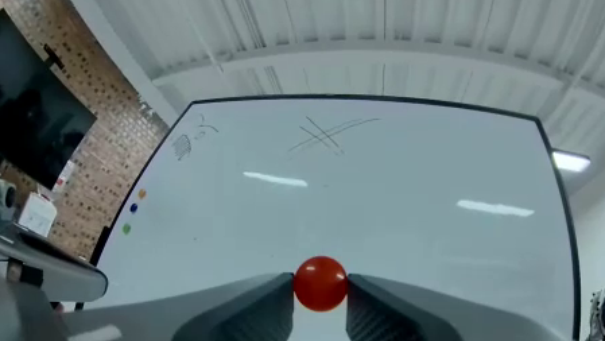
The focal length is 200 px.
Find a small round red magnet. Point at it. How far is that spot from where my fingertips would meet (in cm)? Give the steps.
Where the fingertips would meet: pixel (310, 267), depth ≈ 10.7 cm
Small round red magnet: pixel (321, 283), depth ≈ 8.9 cm
Ahead = object depth − fingertip depth = 8.9 − 10.7 = -1.8 cm
Right of the fingertips ≈ 0.6 cm
Down from the fingertips ≈ 0.0 cm
Total distance = √(ahead² + right² + down²) = √((-1.8)² + 0.6² + 0.0²) = 1.9 cm
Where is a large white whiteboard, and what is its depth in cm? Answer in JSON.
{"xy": [407, 190], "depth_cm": 38.0}
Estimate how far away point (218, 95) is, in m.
2.086
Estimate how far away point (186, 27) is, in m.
1.537
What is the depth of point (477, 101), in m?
1.673
